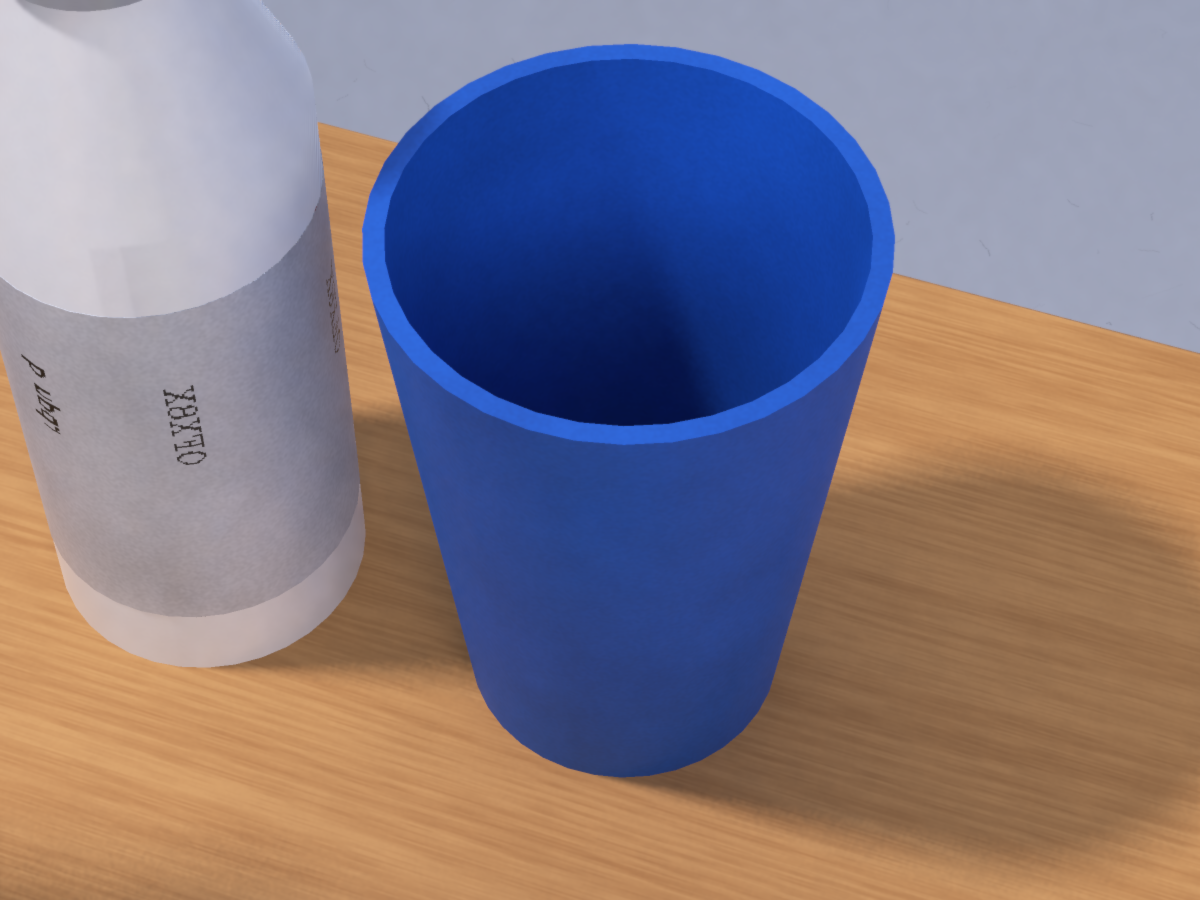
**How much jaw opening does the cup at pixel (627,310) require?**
Somewhere near 6.8 centimetres.

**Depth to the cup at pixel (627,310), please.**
About 43.3 centimetres.

